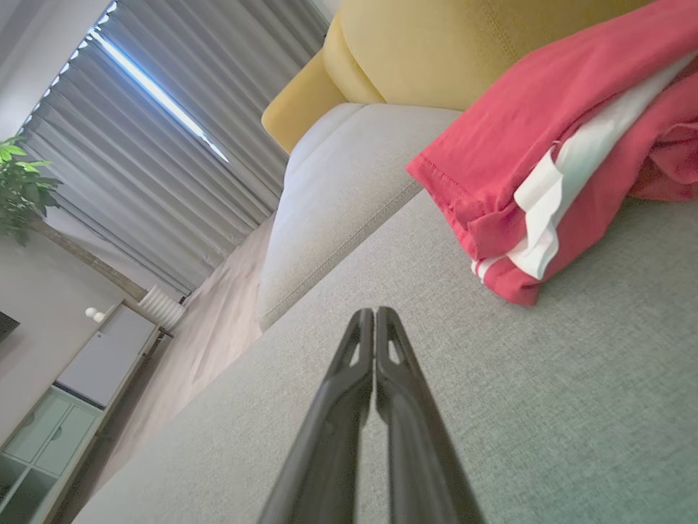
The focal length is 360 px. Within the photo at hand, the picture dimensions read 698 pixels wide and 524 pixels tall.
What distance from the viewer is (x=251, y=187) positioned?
372.5 cm

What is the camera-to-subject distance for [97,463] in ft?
6.92

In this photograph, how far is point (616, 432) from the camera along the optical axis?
121mm

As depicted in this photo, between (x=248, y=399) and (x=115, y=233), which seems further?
(x=115, y=233)

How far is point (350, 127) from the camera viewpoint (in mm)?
1255

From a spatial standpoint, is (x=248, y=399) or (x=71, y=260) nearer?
(x=248, y=399)

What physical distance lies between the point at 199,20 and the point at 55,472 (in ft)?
11.09

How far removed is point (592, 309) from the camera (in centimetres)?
16.0

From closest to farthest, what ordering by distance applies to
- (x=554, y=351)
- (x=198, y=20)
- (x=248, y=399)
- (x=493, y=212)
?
(x=554, y=351) → (x=493, y=212) → (x=248, y=399) → (x=198, y=20)

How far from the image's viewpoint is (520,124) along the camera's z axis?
0.21 metres

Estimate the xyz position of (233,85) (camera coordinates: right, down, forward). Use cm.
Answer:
(-102.8, -156.6, 336.4)

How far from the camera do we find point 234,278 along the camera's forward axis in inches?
114.73

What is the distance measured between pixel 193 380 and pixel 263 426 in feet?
5.97

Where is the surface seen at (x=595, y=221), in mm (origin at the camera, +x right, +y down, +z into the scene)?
(123, -20, 172)

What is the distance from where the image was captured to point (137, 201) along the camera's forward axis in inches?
144.43

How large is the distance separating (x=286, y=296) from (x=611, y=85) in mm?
548

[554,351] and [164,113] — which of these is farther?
[164,113]

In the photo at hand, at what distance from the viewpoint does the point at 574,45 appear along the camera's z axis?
8.31 inches

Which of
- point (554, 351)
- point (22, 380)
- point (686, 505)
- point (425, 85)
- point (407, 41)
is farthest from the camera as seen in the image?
point (22, 380)

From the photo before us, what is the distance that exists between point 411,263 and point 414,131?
45.7 cm

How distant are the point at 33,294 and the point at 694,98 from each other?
3.60 m

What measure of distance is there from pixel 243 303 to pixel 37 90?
2832mm

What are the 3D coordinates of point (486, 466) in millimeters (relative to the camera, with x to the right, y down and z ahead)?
(60, 89, 145)
